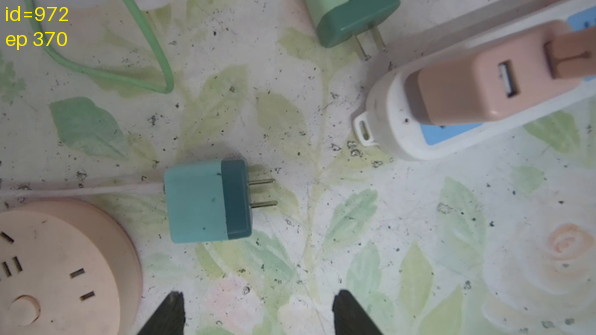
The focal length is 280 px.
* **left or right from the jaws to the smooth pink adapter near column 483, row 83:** right
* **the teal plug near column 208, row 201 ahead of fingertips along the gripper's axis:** 6.2 centimetres
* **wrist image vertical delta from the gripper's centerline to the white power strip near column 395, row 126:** up: 3.1 centimetres
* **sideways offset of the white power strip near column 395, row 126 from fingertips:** right: 7.4 centimetres
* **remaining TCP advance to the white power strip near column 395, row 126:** 7.6 centimetres
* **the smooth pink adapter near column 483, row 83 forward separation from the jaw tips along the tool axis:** 3.8 centimetres
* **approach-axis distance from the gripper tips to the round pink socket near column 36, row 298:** 4.0 centimetres
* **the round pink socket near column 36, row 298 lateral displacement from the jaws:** left: 11.7 centimetres
